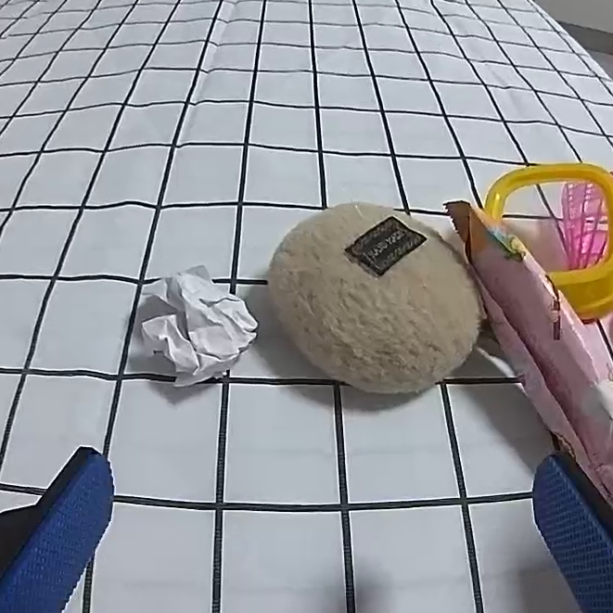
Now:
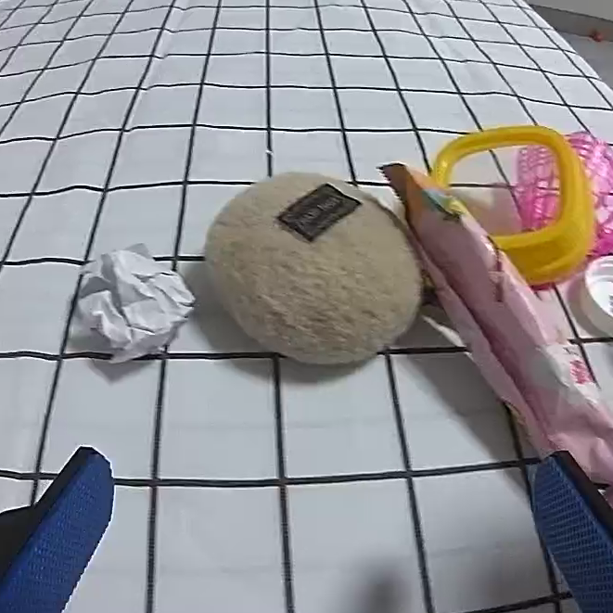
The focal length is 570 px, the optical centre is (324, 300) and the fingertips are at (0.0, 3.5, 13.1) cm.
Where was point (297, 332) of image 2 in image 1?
[364, 363]
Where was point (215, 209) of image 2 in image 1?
[277, 234]
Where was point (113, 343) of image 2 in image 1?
[178, 367]
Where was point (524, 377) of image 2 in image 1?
[575, 410]
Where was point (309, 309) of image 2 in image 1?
[376, 342]
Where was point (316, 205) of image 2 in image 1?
[383, 238]
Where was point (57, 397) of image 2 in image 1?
[117, 417]
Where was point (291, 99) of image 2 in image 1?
[341, 121]
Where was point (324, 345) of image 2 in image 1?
[389, 376]
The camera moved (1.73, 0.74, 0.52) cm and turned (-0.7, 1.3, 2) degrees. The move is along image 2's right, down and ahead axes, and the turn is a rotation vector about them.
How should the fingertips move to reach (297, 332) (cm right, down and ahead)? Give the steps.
Same point in image 1: (364, 363)
Lens distortion: small
With the camera's turn undone = (364, 363) rotated by (0.7, -1.3, -2) degrees = (353, 355)
Disparity in x = 353 - 297 = 56 px
Pixels from centre = 353 - 324 = 29 px
Depth = (focal length * move right - pixels from centre * move ahead) / disparity = (570 * 1.73 - 29 * 0.52) / 56 = (986.1 - 15.08) / 56 = 971.02 / 56 = 17.3 cm
Right of the camera = (x - centre x) * depth / focal length = (297 - 324) * 17.3 / 570 = -0.8 cm
Down from the camera = (y - centre y) * depth / focal length = (332 - 300) * 17.3 / 570 = 1.0 cm
From the fingertips = (right, down, depth) - fingertips = (-0.8, 1.0, 17.3) - (0.0, 3.5, 13.1) = (-0.8, -2.5, 4.2) cm
Is that point where the fingertips would close? no
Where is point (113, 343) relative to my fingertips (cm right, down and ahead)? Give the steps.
Same point in image 1: (178, 367)
Lens distortion: too large to triangulate
Depth by eye ~ 17.4 cm
Right of the camera ~ -6.8 cm
Down from the camera ~ 1.4 cm
From the fingertips = (right, down, depth) - fingertips = (-6.8, 1.4, 17.4) - (0.0, 3.5, 13.1) = (-6.8, -2.1, 4.3) cm
Is that point where the fingertips would close? no
